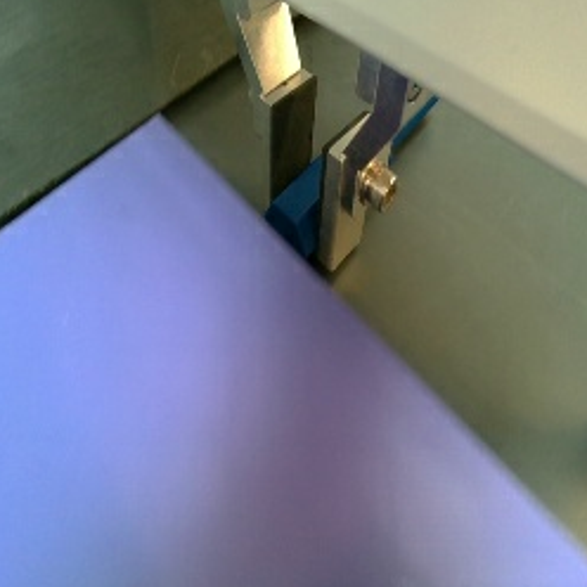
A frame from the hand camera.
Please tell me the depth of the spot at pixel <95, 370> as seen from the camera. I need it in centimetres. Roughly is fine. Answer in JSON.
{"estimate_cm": 7}
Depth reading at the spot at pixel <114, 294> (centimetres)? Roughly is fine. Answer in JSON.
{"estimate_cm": 8}
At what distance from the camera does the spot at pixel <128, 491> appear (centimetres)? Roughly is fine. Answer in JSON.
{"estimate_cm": 6}
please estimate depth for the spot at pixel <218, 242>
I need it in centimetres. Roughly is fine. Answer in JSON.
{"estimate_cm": 8}
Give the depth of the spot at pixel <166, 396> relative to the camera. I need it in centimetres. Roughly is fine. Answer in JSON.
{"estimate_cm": 7}
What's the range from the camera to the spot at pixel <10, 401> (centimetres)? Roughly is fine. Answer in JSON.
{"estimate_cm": 7}
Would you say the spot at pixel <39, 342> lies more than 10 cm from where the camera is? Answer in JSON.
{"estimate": false}
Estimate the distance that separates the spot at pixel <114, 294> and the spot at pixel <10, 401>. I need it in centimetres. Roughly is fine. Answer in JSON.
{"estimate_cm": 2}
